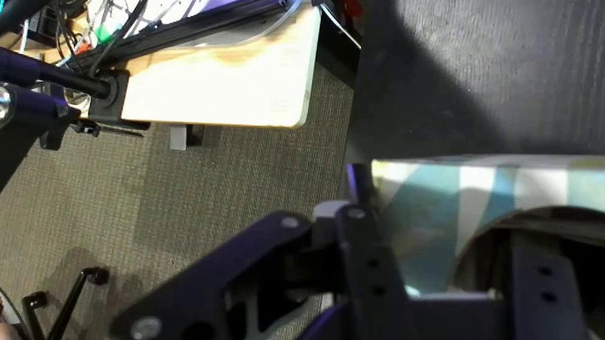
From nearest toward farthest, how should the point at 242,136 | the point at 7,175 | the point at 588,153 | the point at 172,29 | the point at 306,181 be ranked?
1. the point at 7,175
2. the point at 588,153
3. the point at 172,29
4. the point at 306,181
5. the point at 242,136

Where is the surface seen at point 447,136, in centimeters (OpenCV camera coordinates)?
(16.4, -3.9, 52.7)

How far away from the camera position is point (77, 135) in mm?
1985

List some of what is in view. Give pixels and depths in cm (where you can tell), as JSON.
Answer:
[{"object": "tissue box", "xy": [427, 203]}, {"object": "wooden-edged cart", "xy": [221, 84], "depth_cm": 65.5}]

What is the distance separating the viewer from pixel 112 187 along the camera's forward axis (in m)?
1.847

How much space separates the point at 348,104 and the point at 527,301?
130.7 centimetres

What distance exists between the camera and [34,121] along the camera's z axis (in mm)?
272

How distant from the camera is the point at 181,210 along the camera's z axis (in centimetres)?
165.1

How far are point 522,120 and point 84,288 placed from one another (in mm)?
1844

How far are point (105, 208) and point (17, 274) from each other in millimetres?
643

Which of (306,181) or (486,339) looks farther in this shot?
(306,181)

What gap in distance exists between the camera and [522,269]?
0.103 metres

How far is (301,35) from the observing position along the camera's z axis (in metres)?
0.606

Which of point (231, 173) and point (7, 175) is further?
point (231, 173)

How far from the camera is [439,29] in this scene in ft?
1.787

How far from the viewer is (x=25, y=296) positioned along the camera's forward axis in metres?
1.929

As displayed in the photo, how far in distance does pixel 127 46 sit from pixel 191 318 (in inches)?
27.91

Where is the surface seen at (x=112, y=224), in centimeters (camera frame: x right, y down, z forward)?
(-76.6, 22.1, 182.1)
